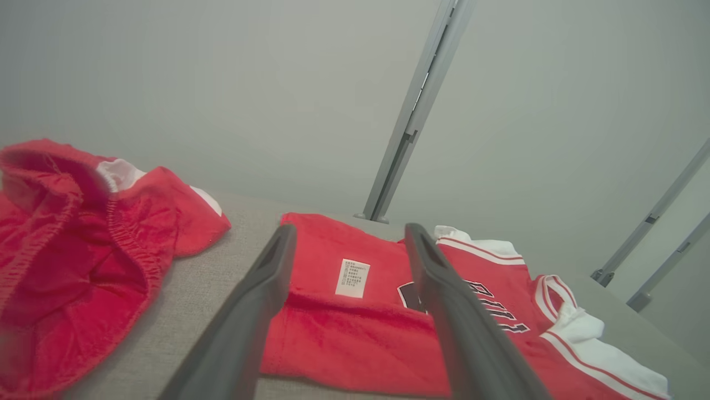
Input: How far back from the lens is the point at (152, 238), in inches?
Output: ~9.1 inches
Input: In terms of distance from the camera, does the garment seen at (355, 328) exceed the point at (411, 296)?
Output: no
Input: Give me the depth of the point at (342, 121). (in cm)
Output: ~63.6 centimetres
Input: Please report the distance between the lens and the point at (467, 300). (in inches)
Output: ~2.8 inches
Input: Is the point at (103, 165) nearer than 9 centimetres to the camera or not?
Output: no
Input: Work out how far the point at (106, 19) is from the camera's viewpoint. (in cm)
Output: ~45.8 centimetres
